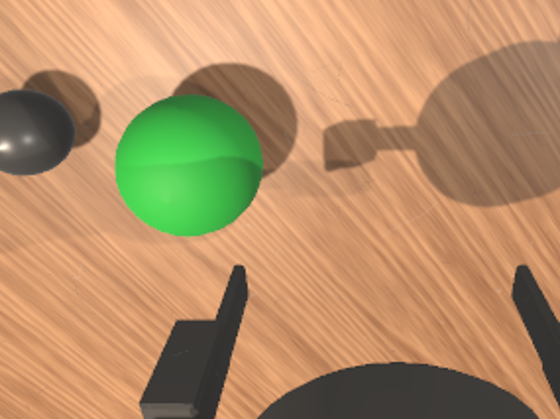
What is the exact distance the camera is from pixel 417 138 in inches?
9.10

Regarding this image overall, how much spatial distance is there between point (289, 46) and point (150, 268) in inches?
6.52

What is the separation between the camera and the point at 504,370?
0.305 metres

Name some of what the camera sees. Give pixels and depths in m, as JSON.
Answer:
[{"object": "ball", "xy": [189, 166], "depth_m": 0.187}]

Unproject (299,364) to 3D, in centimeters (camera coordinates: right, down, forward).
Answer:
(1.5, 10.4, 32.6)

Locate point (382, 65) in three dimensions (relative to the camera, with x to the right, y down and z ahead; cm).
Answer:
(5.1, -7.2, 21.4)

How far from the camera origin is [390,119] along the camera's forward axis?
228 millimetres

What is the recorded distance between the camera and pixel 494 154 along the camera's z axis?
0.229 meters

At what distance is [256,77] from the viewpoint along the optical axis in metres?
0.227

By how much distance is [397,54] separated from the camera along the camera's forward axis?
0.210m

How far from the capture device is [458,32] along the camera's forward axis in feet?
0.658

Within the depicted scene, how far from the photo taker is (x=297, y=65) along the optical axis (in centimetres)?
22.1
